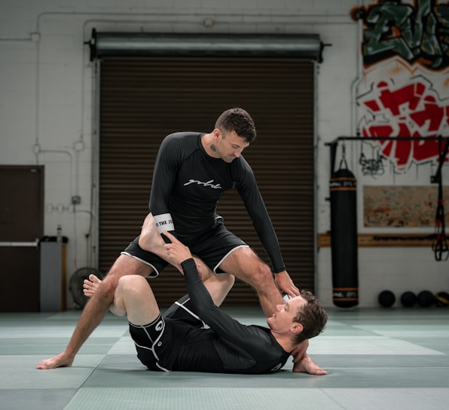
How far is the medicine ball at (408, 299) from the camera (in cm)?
1221.1
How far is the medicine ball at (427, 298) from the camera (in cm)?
1217.2
